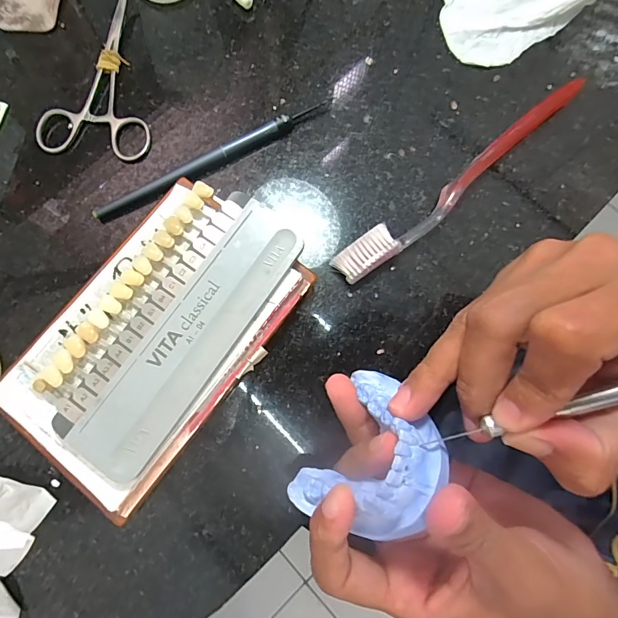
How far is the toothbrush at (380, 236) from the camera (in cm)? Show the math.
Opposite edges: (335, 270), (584, 83)
Physical size across the view ≈ 18.1 cm
Apparent size = √((584 − 335)² + (270 − 83)²) = 311 px
Focal length ≈ 390 px
Distance = focal length × physical size ÷ apparent size = 390 × 18.1 ÷ 311 = 22.7 cm
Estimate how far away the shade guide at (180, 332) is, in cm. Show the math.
Opposite edges: (291, 230), (83, 461)
Physical size across the view ≈ 15.6 cm
Apparent size = √((291 − 83)² + (461 − 230)²) = 311 px
Distance = focal length × physical size ÷ apparent size = 390 × 15.6 ÷ 311 = 19.6 cm
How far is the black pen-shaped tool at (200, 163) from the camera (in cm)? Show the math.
Opposite edges: (97, 220), (330, 103)
Physical size across the view ≈ 15.6 cm
Apparent size = √((330 − 97)² + (220 − 103)²) = 261 px
Distance = focal length × physical size ÷ apparent size = 390 × 15.6 ÷ 261 = 23.3 cm
